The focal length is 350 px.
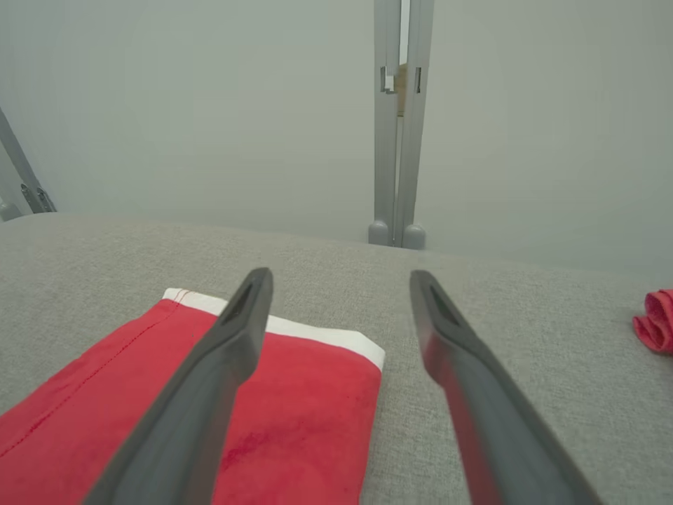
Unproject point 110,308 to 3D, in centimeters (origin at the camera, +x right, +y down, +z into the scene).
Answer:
(-19.3, 4.8, 28.9)

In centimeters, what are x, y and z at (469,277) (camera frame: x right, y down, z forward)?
(12.0, 2.3, 31.7)

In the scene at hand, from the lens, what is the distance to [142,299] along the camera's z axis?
297mm

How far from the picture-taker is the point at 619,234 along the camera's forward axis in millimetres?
550

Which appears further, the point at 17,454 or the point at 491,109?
the point at 491,109

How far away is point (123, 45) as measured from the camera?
63.0cm

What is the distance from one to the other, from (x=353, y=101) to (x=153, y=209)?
57.5 centimetres

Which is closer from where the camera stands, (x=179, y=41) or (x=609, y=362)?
(x=609, y=362)

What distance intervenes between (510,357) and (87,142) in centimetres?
95.3

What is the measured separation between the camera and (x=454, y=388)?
76 millimetres

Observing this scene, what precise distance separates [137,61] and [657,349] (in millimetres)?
838

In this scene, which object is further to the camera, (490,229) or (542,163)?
(490,229)

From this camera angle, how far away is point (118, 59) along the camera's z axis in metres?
0.649

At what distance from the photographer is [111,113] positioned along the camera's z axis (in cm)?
72.5

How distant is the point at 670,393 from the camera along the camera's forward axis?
0.206 metres

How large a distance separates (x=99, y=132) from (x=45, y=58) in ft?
0.575

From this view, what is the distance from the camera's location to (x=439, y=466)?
0.579 feet

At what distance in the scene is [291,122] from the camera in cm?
61.5

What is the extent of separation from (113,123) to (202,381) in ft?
2.850

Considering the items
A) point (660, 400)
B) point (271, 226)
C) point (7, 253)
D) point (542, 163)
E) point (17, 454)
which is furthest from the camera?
point (271, 226)

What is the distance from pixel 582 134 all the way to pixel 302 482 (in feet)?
1.853

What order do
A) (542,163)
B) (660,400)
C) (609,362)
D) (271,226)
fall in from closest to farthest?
(660,400) → (609,362) → (542,163) → (271,226)

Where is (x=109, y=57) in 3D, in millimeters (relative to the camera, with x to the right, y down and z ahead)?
(-443, -381, 654)
